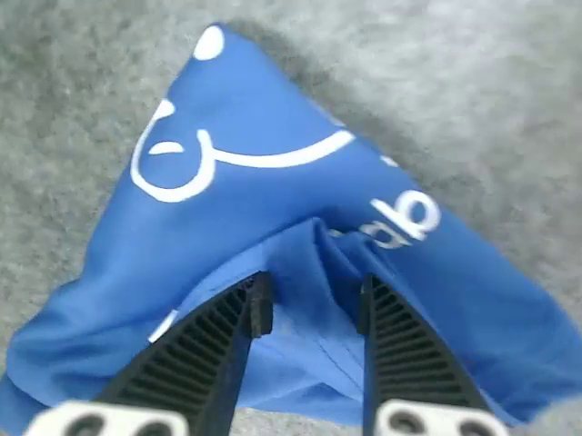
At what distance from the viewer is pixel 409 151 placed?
145mm

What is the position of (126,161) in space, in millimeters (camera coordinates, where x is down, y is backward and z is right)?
(-20, -146, -62)

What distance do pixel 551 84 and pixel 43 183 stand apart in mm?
180

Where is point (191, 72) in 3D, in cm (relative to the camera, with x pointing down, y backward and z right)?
(-4.5, -12.8, -3.4)

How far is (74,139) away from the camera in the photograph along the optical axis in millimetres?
143

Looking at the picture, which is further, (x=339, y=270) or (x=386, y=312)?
(x=339, y=270)

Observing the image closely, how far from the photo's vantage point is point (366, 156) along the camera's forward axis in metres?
0.135

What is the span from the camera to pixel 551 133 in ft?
0.470

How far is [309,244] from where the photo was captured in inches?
5.16

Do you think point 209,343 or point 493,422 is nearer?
point 493,422

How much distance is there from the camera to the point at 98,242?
5.24 inches

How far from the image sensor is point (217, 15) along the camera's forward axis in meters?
0.130

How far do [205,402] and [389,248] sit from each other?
0.080m

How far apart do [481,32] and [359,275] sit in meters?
0.087

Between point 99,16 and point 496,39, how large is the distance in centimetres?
12.7

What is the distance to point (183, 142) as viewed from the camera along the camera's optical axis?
0.439 ft

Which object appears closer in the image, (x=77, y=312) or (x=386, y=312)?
(x=386, y=312)

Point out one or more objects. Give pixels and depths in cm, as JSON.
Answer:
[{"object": "blue shirt", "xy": [228, 209], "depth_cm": 13.5}]
